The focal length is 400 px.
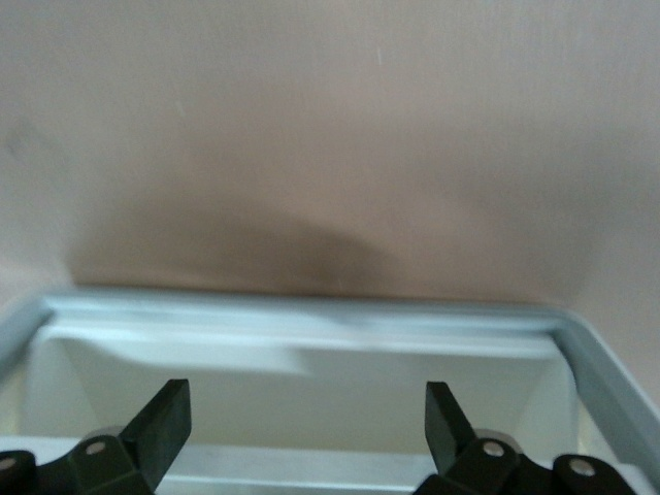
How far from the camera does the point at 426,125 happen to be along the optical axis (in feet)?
0.523

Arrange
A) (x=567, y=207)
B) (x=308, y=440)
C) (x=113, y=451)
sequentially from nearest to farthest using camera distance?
1. (x=113, y=451)
2. (x=567, y=207)
3. (x=308, y=440)

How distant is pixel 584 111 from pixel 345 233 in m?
0.108

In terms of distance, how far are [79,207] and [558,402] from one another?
248 millimetres

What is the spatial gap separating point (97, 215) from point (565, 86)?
0.208 meters

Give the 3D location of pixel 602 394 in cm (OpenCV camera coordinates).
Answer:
(11.3, 6.0, 16.6)

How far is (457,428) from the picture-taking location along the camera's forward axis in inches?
4.63

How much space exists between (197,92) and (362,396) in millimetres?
169

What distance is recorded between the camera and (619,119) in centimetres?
15.4

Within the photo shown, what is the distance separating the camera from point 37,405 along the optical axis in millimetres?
191

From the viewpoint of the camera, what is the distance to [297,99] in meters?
0.156

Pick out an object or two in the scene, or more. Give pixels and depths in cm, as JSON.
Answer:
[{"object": "drawer", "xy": [309, 387], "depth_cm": 21.4}]

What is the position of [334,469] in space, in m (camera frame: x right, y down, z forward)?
(0.000, 0.073, 0.134)

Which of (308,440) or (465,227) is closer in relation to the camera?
(465,227)

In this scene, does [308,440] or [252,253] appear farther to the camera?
[308,440]

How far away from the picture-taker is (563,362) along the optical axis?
190mm

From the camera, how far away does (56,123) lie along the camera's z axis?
0.544ft

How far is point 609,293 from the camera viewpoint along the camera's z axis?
7.84 inches
